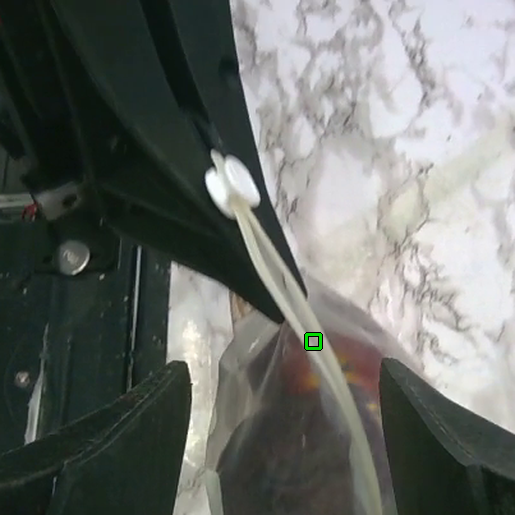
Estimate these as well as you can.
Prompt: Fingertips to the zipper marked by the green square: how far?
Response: 0.8 inches

